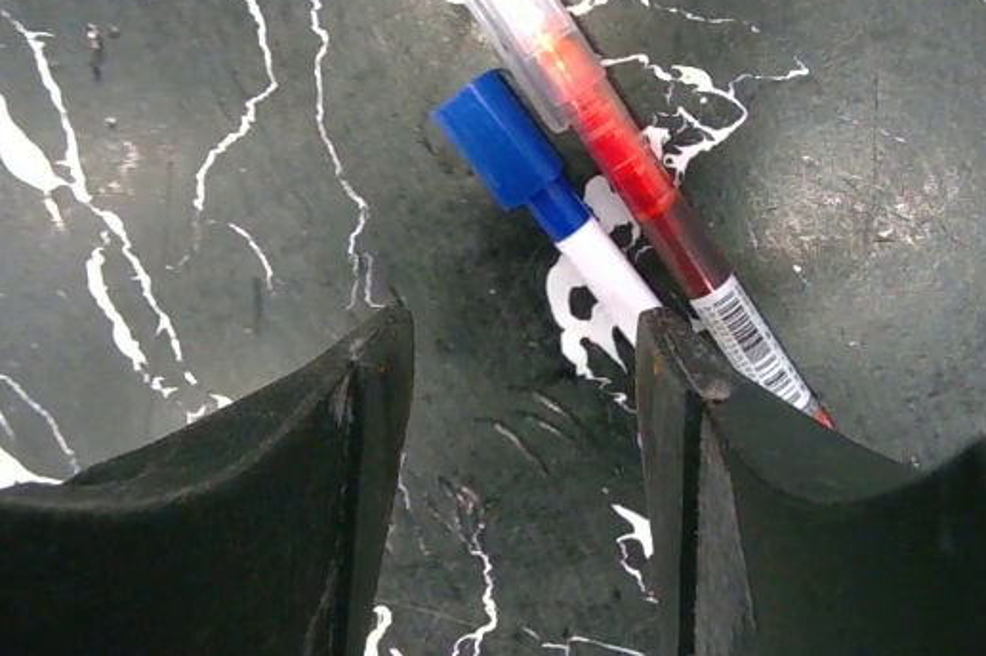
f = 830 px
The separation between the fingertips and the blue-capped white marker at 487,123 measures 4 cm.
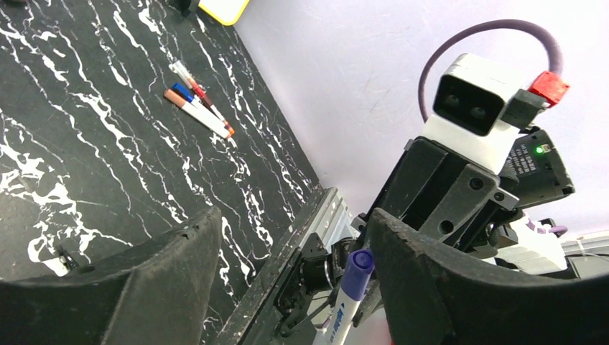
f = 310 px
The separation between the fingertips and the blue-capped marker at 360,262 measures 4 cm.
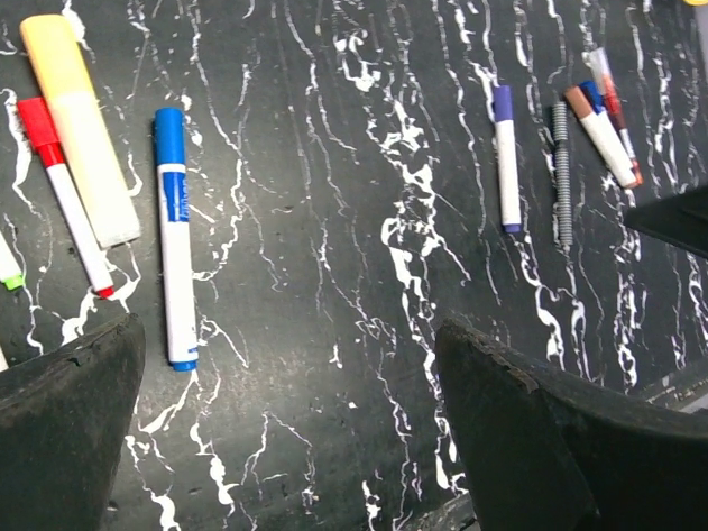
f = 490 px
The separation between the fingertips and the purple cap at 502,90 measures 35 cm.
